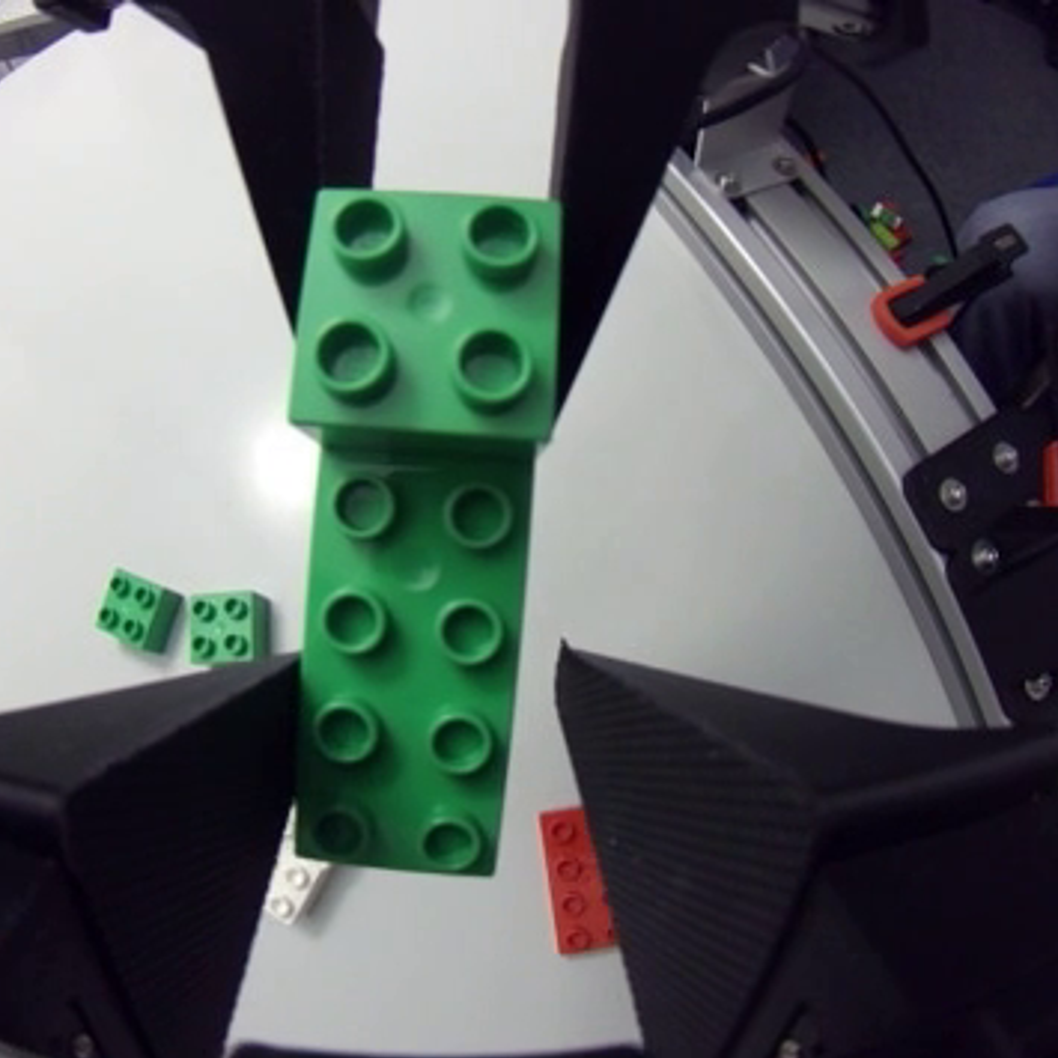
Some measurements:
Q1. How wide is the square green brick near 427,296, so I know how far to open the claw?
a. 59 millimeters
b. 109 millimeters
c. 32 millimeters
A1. c

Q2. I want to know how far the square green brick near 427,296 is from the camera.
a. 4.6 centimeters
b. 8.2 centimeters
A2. b

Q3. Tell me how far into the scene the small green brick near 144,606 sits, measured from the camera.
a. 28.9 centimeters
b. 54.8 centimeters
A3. a

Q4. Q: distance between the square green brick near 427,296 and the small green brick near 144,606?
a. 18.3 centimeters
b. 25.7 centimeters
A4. b

